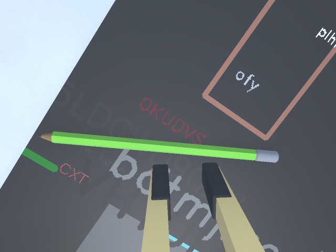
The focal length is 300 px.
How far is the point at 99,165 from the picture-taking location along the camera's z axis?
18.7 cm

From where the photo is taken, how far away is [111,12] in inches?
6.57

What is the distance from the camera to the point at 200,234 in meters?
0.202

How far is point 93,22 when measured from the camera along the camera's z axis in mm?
169

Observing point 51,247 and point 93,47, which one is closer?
point 93,47

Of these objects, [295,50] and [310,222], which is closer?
[295,50]

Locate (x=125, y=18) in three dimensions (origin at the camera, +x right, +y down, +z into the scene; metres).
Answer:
(-0.024, -0.061, 0.168)

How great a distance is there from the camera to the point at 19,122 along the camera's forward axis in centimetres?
18.0

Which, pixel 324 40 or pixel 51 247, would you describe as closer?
pixel 324 40

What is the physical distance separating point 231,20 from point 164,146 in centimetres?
8.3

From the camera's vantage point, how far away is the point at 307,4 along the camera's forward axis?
0.171m

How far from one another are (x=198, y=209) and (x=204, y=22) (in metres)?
0.118

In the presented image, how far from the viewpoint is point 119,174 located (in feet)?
0.621

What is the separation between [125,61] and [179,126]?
2.00 inches

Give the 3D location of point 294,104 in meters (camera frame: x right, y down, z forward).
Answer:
(0.079, -0.014, 0.184)

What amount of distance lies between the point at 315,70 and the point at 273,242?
0.390 ft

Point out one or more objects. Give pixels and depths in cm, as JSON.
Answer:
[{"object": "pencil", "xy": [160, 146], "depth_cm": 17.9}]

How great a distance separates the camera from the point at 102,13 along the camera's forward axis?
168mm
